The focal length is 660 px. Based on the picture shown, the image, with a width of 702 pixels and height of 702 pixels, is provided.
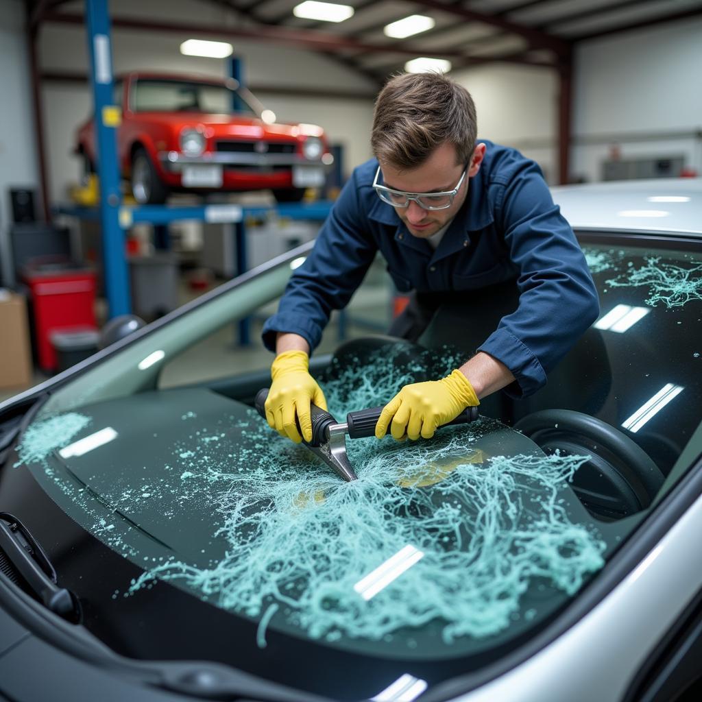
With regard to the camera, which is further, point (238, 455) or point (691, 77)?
point (691, 77)

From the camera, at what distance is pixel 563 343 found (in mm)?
1175

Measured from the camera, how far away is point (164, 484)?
1175mm

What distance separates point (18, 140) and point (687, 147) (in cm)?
979

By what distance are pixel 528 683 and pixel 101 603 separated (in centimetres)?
59

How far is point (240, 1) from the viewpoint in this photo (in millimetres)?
11523

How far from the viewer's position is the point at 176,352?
1752mm

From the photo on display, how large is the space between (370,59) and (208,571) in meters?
14.2

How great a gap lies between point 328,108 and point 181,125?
32.8ft

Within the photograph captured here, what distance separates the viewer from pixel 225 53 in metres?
12.3

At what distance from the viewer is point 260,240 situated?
867 cm

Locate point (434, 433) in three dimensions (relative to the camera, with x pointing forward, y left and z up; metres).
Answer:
(1.19, -0.15, -0.15)

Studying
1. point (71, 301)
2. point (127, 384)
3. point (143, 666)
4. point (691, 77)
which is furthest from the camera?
point (691, 77)

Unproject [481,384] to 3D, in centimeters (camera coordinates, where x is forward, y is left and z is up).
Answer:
(117, -23, -6)

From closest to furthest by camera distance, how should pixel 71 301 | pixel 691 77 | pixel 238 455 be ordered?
pixel 238 455, pixel 71 301, pixel 691 77

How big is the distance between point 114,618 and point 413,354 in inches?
32.5

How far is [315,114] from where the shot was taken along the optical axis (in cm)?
1391

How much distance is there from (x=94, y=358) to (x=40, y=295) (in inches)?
156

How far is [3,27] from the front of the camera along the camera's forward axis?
921cm

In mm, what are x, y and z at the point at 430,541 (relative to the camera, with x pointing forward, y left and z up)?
(896, -107, -257)

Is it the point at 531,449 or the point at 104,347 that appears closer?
the point at 531,449

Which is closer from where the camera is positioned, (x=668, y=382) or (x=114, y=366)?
(x=668, y=382)

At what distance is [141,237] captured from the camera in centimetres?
1234
